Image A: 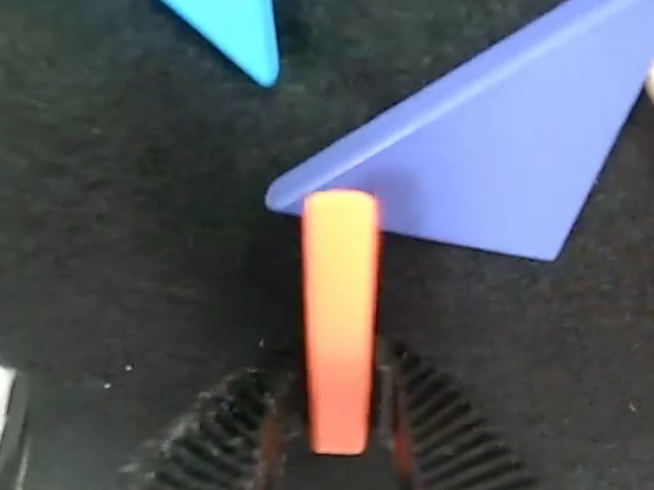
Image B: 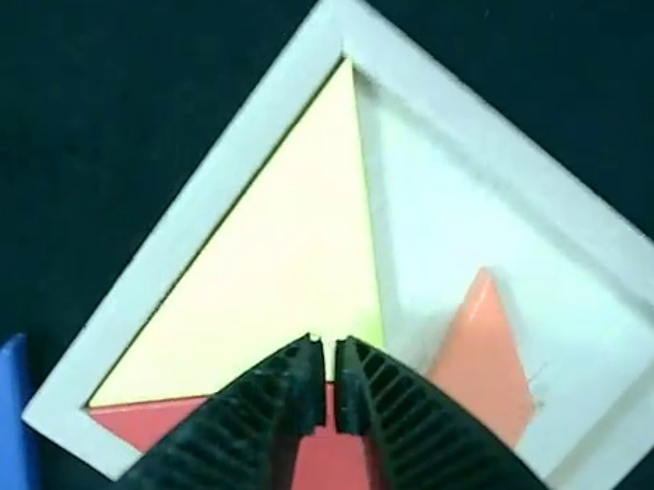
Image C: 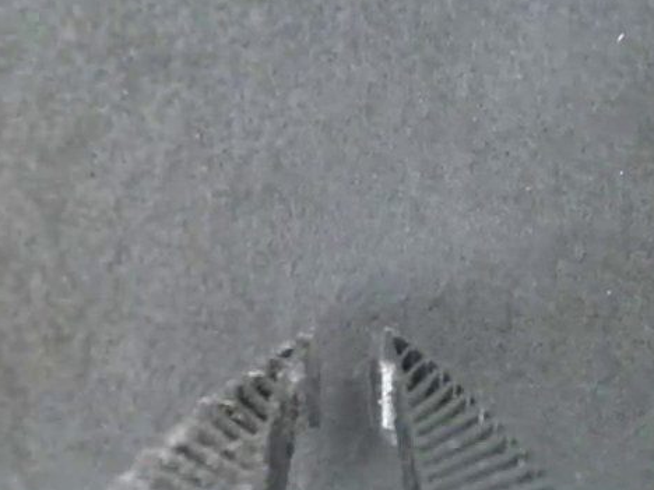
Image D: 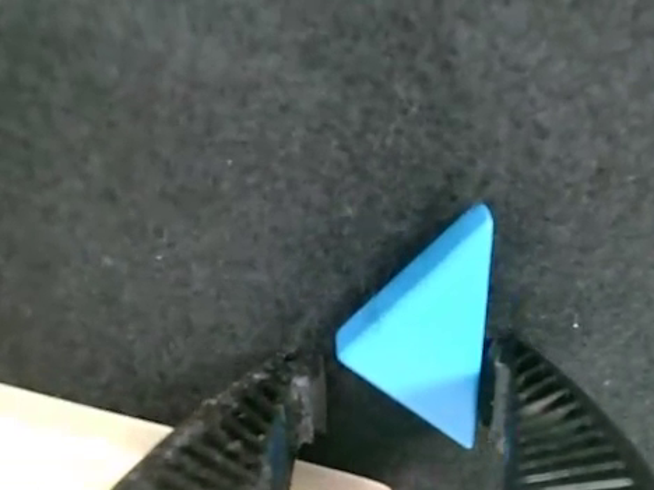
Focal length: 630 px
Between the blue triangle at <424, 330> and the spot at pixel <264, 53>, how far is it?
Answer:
About 2 inches.
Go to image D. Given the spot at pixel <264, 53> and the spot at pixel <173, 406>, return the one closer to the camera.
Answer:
the spot at pixel <264, 53>
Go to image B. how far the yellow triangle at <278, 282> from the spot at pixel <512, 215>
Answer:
~2 inches
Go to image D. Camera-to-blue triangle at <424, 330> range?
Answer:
5 inches, roughly.
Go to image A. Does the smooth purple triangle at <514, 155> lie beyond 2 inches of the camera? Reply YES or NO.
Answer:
YES
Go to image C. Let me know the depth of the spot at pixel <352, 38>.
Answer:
6 inches, roughly.
